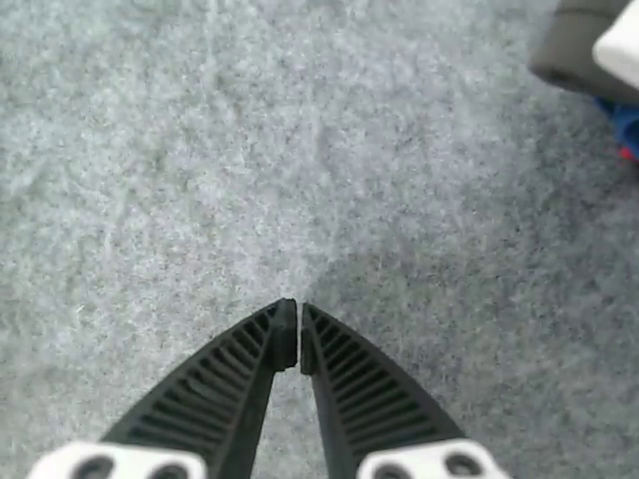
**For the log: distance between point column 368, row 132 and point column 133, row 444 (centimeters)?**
The distance from point column 368, row 132 to point column 133, row 444 is 10.3 cm.

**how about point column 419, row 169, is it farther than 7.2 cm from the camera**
Yes.

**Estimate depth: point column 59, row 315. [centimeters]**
Measured from the camera, point column 59, row 315 is 15.0 cm away.

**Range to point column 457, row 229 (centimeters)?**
The camera is separated from point column 457, row 229 by 13.3 cm.

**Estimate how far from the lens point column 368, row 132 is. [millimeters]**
From where the picture was taken, point column 368, row 132 is about 140 mm away.

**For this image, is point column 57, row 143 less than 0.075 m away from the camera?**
No.

